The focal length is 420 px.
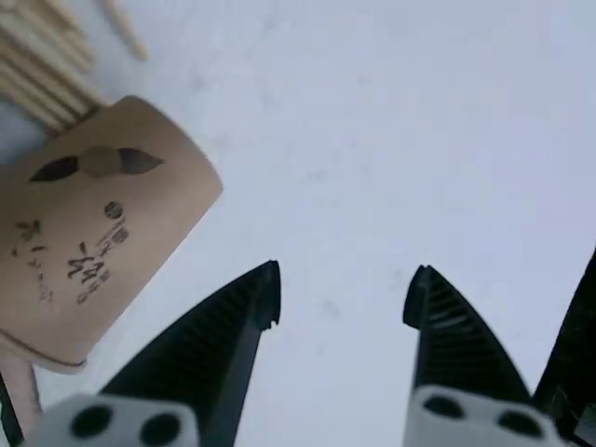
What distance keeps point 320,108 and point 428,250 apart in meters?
0.14

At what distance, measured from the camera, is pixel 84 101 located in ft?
0.57

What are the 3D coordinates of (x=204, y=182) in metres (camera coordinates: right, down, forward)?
(-0.032, -0.012, 0.151)

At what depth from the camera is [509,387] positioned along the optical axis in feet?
0.27

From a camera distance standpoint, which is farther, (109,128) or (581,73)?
(581,73)

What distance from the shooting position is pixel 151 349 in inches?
3.66

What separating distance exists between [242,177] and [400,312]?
0.510 ft

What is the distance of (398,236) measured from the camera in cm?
28.6

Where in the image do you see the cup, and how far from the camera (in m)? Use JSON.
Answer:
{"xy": [92, 242], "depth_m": 0.133}

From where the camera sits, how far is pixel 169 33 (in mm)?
194

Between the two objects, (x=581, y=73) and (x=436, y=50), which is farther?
(x=581, y=73)

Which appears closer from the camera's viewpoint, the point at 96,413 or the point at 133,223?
the point at 96,413

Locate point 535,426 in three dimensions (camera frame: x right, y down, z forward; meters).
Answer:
(0.041, 0.036, 0.072)

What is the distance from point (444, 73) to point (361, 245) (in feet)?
0.42

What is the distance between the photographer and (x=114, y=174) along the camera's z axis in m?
0.14

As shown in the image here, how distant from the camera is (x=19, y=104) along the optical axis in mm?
165

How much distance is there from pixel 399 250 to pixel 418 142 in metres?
0.07

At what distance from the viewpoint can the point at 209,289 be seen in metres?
0.22
